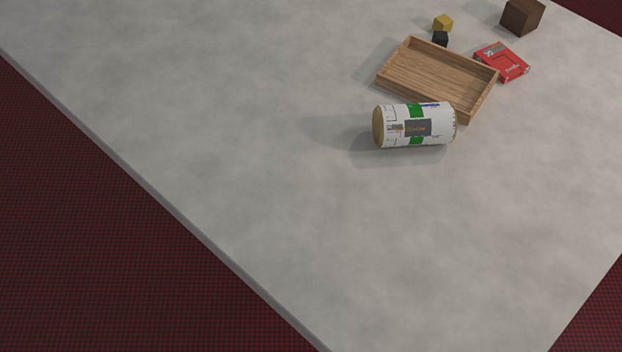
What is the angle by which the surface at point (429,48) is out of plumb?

~3 degrees

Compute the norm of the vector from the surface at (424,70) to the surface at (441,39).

~7.7 cm

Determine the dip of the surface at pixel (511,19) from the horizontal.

~90 degrees

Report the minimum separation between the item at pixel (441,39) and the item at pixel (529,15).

~12.8 cm

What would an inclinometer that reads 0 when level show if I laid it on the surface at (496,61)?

~0 degrees

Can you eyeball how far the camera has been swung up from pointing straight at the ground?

~38 degrees

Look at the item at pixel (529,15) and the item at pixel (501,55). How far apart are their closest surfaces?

~5.4 cm

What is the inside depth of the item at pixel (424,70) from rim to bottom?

~2.0 cm

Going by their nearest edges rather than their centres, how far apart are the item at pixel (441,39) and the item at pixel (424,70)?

~1.4 cm

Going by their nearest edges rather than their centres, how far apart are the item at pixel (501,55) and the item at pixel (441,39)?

~5.0 cm

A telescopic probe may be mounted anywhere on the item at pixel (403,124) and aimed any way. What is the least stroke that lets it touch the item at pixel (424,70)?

~1.8 cm

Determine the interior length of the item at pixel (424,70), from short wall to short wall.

~16.6 cm

